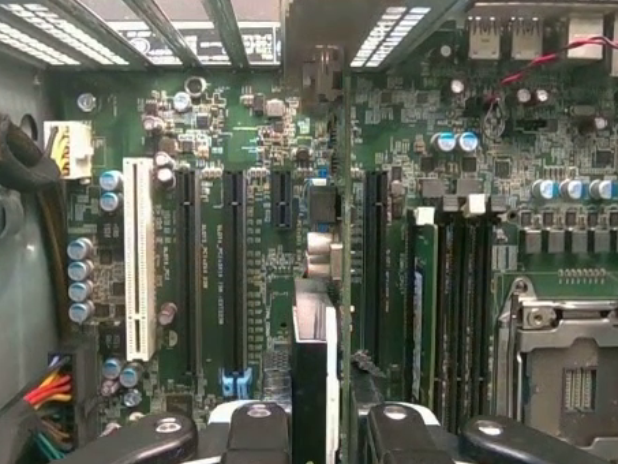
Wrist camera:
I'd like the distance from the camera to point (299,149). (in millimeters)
234 millimeters
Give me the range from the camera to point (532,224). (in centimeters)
24.3 centimeters
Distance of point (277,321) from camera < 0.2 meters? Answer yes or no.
no
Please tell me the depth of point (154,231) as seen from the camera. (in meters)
0.235 meters
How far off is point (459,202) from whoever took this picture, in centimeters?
23.1 centimeters
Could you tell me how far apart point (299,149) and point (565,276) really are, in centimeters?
13.3 centimeters
